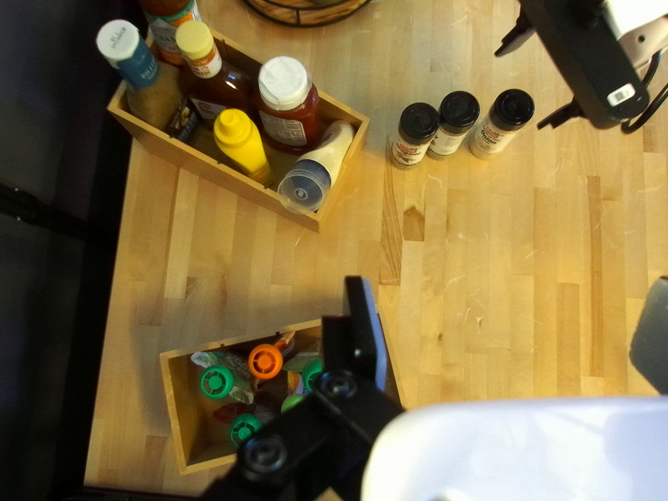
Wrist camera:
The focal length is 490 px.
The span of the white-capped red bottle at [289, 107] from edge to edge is 68 millimeters.
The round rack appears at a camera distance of 679 millimeters.
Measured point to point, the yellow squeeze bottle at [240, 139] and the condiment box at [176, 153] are 123 millimeters apart.
